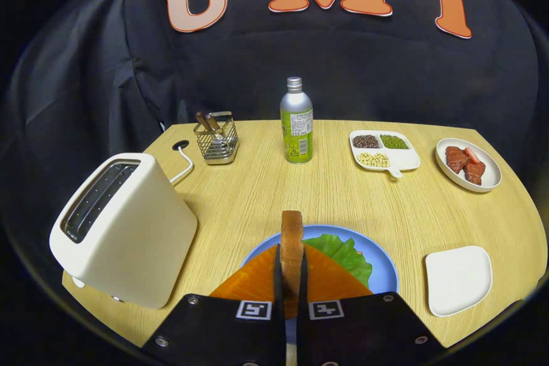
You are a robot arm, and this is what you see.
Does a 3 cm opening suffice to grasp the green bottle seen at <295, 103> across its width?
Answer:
nope
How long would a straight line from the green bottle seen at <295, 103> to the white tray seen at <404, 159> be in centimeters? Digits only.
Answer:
28
